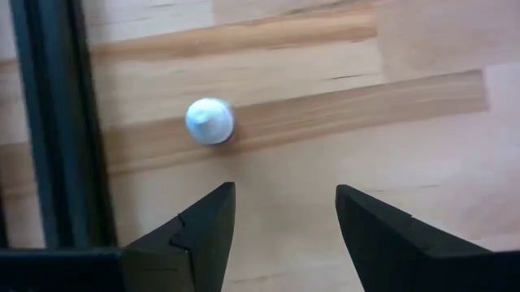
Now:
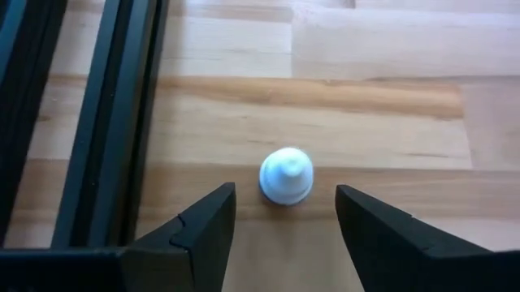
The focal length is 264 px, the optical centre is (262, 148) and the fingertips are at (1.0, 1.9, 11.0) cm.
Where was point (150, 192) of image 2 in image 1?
[112, 153]
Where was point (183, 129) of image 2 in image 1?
[125, 93]
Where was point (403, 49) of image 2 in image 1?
out of view
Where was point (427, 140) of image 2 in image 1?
[344, 63]
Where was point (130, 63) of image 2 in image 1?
[54, 36]
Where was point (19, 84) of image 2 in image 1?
out of view
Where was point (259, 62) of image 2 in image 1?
[182, 14]
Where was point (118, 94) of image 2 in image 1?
[52, 72]
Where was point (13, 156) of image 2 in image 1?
out of view
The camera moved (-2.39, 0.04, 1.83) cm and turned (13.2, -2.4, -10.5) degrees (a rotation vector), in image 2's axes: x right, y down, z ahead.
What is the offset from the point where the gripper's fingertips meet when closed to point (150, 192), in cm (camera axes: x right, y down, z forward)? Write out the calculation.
In image 1: (112, 153)
Lens distortion: small
Corrected for the turn = (112, 153) rotated by (-13.2, 2.4, 10.5) degrees = (120, 187)
Shift in x = 120 − 150 = -30 px
Pixels from centre = 120 − 262 = -142 px
Depth = (focal length × move right − pixels from centre × move ahead) / shift = (264 × (-2.39) − (-142) × 1.83) / (-30) = (-630.96 − (-259.86)) / (-30) = -371.1 / (-30) = 12.4 cm
Right of the camera = (x − centre x) × depth / focal length = (150 − 262) × 12.4 / 264 = -5.3 cm
Down from the camera = (y − centre y) × depth / focal length = (192 − 148) × 12.4 / 264 = 2.1 cm
Offset = (right, down, depth) − fingertips = (-5.3, 2.1, 12.4) − (1.0, 1.9, 11.0) = (-6.3, 0.2, 1.4) cm
Between the fingers? no
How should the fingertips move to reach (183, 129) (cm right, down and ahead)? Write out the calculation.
In image 1: (125, 93)
Lens distortion: small
Corrected for the turn = (125, 93) rotated by (-13.2, 2.4, 10.5) degrees = (149, 133)
Shift in x = 149 − 183 = -34 px
Pixels from centre = 149 − 262 = -113 px
Depth = (focal length × move right − pixels from centre × move ahead) / shift = (264 × (-2.39) − (-113) × 1.83) / (-34) = (-630.96 − (-206.79)) / (-34) = -424.17 / (-34) = 12.5 cm
Right of the camera = (x − centre x) × depth / focal length = (183 − 262) × 12.5 / 264 = -3.7 cm
Down from the camera = (y − centre y) × depth / focal length = (129 − 148) × 12.5 / 264 = -0.9 cm
Offset = (right, down, depth) − fingertips = (-3.7, -0.9, 12.5) − (1.0, 1.9, 11.0) = (-4.7, -2.8, 1.5) cm
Between the fingers? no
